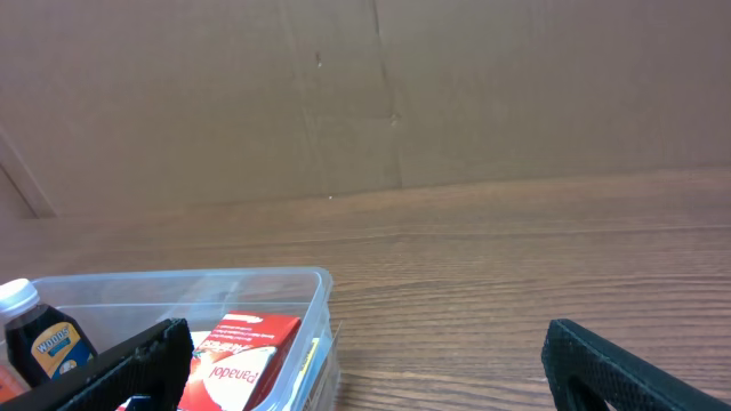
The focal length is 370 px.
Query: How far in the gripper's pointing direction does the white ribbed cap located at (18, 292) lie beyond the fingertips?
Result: Around 182 millimetres forward.
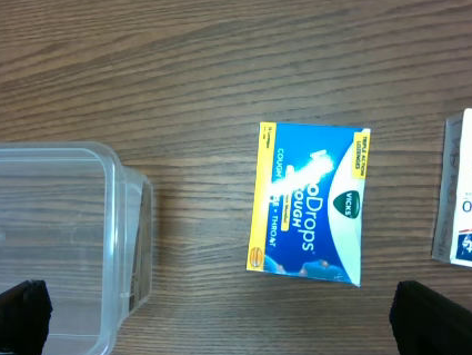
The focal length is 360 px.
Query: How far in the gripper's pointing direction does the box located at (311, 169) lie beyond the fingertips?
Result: Around 169 millimetres forward.
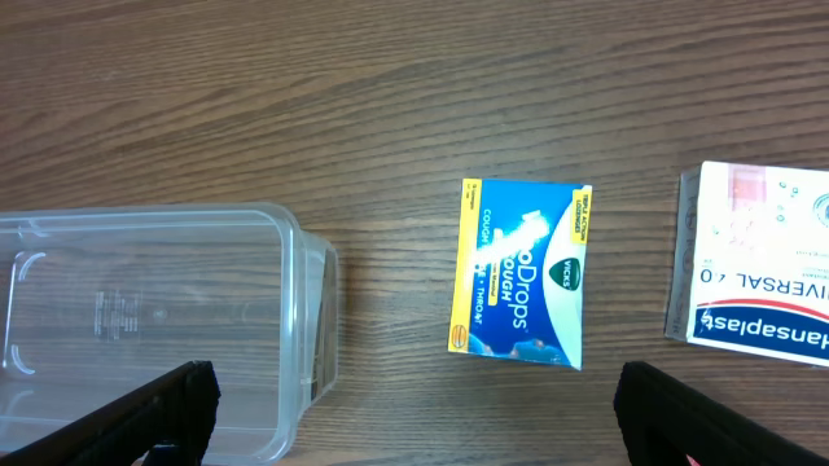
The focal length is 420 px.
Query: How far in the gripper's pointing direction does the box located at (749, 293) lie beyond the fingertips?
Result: Around 125 millimetres forward.
